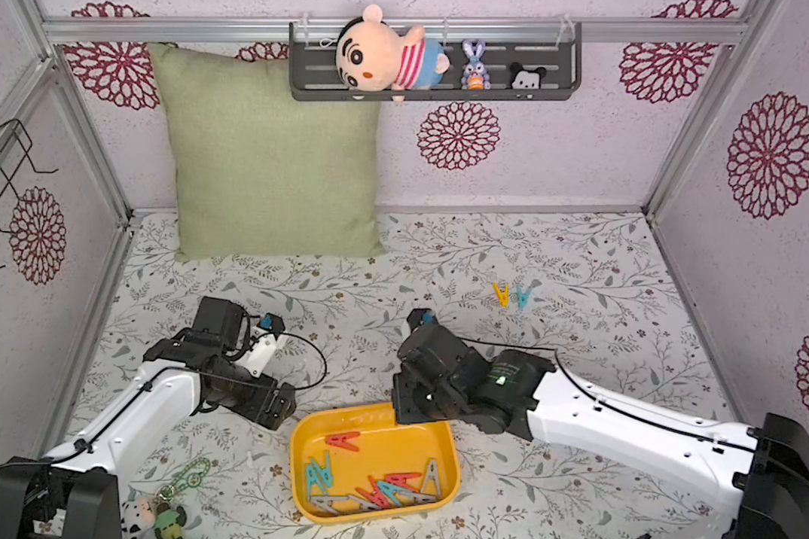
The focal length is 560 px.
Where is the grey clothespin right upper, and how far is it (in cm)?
(432, 464), 87.1 cm
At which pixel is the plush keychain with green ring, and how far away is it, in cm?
(169, 517), 82.0 cm
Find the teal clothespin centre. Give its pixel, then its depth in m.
(389, 492), 0.845 m
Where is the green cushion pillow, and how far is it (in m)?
(312, 162), 1.001 m
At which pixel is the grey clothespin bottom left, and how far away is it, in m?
(323, 502), 0.836 m
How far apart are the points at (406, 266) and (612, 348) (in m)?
0.414
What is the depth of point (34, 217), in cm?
96.6
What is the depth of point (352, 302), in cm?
109.1
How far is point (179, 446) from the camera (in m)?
0.907
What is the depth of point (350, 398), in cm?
96.3
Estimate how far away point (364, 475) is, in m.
0.874
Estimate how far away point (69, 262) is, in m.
1.082
